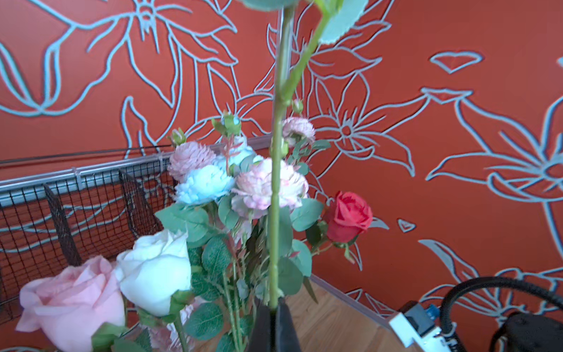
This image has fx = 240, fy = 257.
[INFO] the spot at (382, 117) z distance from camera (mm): 619
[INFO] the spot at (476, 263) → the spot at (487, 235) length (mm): 70
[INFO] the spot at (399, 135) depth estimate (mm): 601
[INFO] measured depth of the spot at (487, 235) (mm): 535
